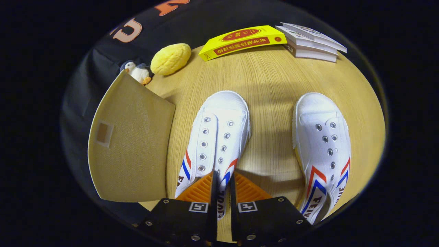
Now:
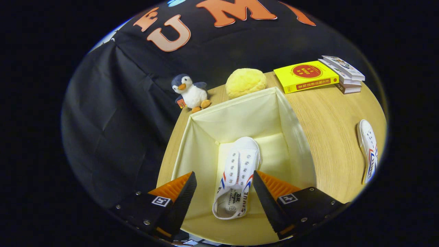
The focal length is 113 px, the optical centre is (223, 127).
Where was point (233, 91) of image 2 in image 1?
[152, 68]
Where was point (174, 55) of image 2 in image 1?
[130, 43]
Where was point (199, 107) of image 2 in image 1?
[141, 85]
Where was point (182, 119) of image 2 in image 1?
hidden
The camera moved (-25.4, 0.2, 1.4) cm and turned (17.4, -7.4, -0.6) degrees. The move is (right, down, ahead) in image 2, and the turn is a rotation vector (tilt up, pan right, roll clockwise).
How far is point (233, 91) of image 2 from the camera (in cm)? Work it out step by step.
In image 1: (152, 68)
Lens distortion: too large to triangulate
Depth ≈ 39.2 cm
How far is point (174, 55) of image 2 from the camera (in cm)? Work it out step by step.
In image 1: (130, 43)
Lens distortion: too large to triangulate
Depth ≈ 54.0 cm
